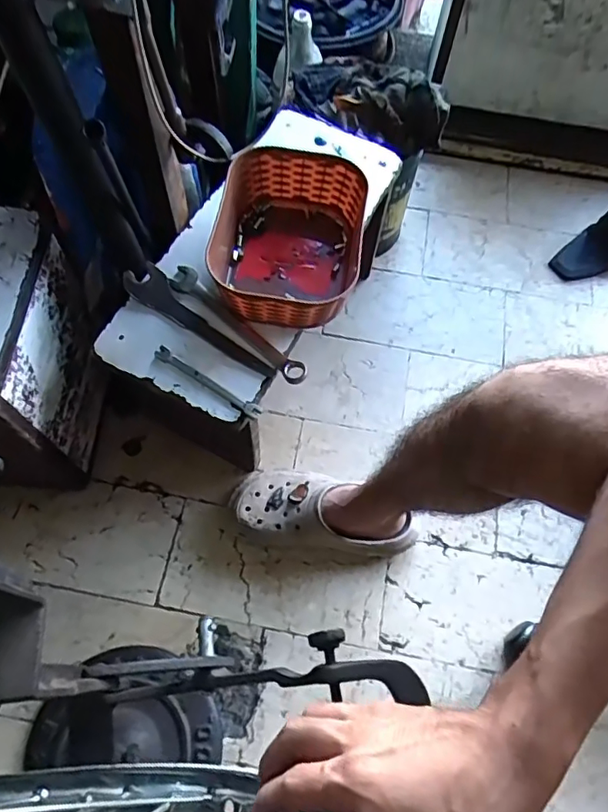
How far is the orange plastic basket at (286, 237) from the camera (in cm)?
63.1
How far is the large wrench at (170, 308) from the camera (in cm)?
60.9
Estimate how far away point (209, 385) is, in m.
0.58
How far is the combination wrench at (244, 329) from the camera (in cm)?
62.0
